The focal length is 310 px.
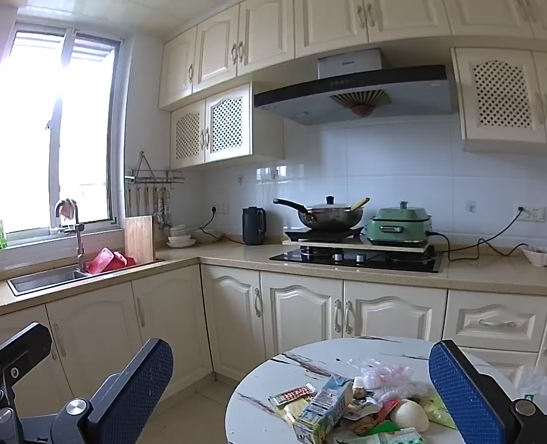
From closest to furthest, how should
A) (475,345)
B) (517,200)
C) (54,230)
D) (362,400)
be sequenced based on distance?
(362,400) < (475,345) < (517,200) < (54,230)

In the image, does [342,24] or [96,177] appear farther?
[96,177]

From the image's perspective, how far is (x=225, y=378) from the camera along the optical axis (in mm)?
1626

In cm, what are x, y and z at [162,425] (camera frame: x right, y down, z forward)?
(-58.8, 100.1, 123.0)

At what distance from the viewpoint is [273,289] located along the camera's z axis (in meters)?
1.354

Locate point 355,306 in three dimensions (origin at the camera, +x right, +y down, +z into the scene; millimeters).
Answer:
(319, 327, 1133)

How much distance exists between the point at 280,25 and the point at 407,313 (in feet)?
5.019

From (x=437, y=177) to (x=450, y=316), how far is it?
0.800 meters

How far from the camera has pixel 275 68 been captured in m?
1.497

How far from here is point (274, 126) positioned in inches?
73.56

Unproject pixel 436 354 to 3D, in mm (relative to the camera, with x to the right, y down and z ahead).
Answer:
(61, 49, 96)

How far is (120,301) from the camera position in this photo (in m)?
1.197

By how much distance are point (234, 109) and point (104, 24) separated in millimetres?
1248

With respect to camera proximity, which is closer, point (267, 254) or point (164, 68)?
point (267, 254)

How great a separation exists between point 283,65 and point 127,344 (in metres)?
1.545

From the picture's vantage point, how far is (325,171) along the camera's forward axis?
70.77 inches

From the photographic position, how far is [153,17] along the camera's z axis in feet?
5.543

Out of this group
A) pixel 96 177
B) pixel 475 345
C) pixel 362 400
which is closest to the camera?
pixel 362 400

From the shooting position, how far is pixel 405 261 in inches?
48.21

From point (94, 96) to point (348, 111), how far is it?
5.436ft

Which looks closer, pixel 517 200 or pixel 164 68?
pixel 517 200

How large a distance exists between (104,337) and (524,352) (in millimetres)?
1668

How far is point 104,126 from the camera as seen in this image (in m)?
1.808
